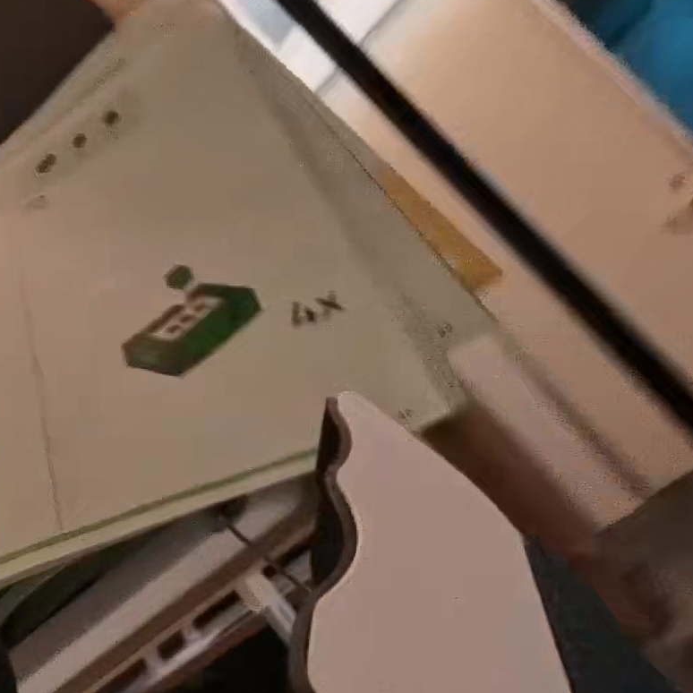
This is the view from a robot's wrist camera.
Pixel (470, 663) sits 7.7 cm from the camera.
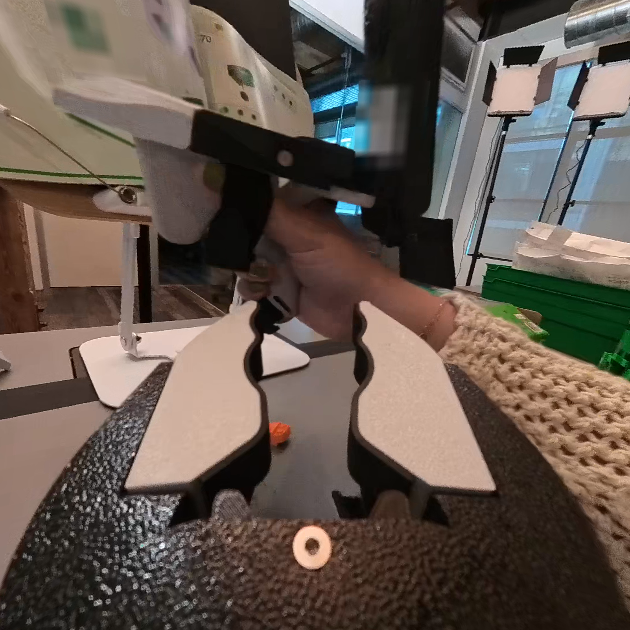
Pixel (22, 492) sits 17.1 cm from the camera.
